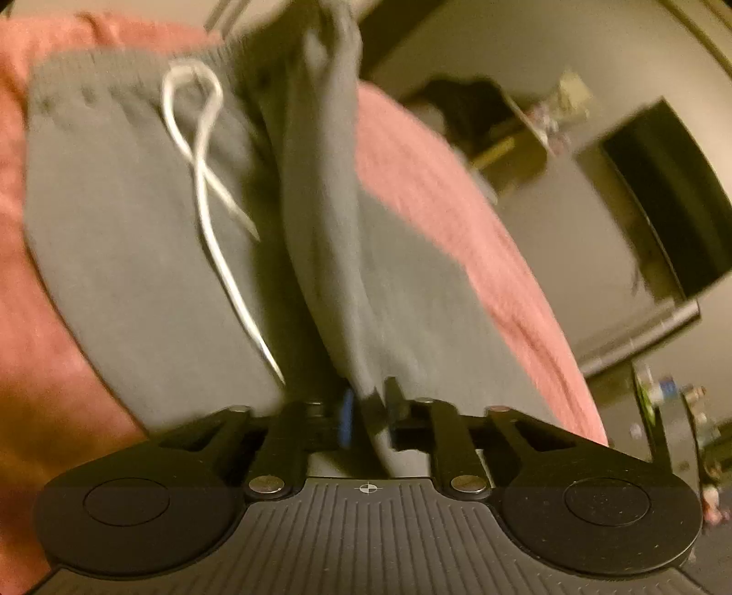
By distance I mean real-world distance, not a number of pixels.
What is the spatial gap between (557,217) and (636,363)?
918 mm

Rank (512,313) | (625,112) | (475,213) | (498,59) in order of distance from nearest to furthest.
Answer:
(512,313), (475,213), (625,112), (498,59)

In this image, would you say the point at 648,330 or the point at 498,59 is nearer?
the point at 648,330

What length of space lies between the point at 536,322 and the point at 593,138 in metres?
1.61

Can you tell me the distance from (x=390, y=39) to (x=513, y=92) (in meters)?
1.00

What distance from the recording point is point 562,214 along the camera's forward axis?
163.3 centimetres

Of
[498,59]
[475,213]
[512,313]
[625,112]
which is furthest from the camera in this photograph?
[498,59]

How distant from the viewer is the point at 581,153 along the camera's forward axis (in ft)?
4.86

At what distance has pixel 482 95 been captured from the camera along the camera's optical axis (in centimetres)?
150.7

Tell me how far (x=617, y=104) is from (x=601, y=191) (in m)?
0.53

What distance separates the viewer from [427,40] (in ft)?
5.81

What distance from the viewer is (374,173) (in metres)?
0.38

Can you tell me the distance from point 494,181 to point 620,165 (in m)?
0.74

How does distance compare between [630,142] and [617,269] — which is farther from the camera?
[617,269]

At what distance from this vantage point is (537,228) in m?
1.74

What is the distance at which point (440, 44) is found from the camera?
1.73m

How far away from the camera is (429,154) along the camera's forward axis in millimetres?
557

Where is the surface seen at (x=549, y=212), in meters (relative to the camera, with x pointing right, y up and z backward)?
(1.019, 0.540, -1.679)

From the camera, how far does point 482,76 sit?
1635 millimetres

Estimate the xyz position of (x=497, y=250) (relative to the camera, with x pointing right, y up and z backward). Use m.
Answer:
(0.223, 0.100, -0.551)

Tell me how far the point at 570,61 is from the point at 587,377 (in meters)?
1.76

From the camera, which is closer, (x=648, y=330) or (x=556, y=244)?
(x=648, y=330)

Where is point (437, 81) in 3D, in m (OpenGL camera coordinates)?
(0.377, 1.217, -1.528)
